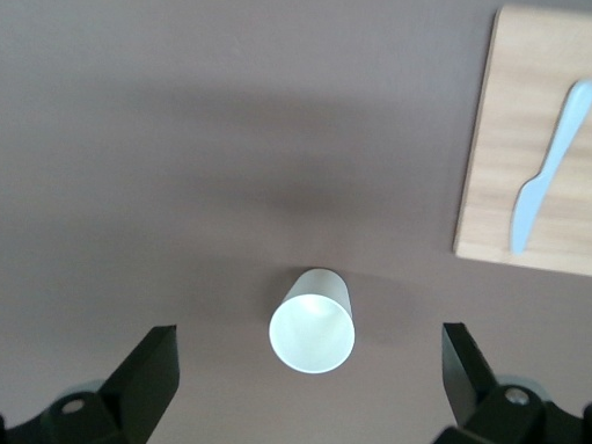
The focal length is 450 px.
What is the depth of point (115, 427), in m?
0.092
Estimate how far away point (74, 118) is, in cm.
45.2
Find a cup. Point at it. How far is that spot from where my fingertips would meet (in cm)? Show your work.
Where the fingertips would meet: pixel (310, 330), depth ≈ 16.4 cm
Cup: pixel (312, 328), depth ≈ 46.2 cm
Forward = object depth − fingertip depth = 46.2 − 16.4 = 29.8 cm
Right of the fingertips ≈ -1.8 cm
Down from the fingertips ≈ 10.6 cm
Distance = √(forward² + right² + down²) = √(29.8² + (-1.8)² + 10.6²) = 31.7 cm
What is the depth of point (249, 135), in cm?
44.4
